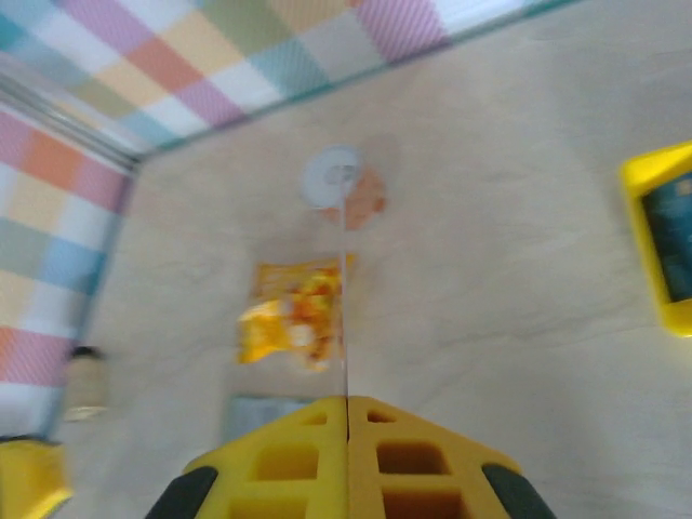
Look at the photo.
**Question:** depth of the blue card located at (676, 233)
A rough figure will do.
**Answer:** 285 millimetres

**Question:** depth of the snack packet located at (290, 314)
A rough figure will do.
**Answer:** 405 millimetres

**Question:** depth of the spot at (474, 233)
A rough figure will do.
**Answer:** 399 millimetres

**Question:** depth of the spot at (341, 348)
A rough figure will do.
**Answer:** 431 millimetres

**Question:** depth of the spot at (75, 343)
A rough figure will do.
**Answer:** 799 millimetres

**Question:** depth of the spot at (297, 168)
A rough figure will do.
**Answer:** 574 millimetres

**Question:** Can you tell how far the spot at (39, 49) is from the camera? A rough figure will do.
**Answer:** 641 millimetres

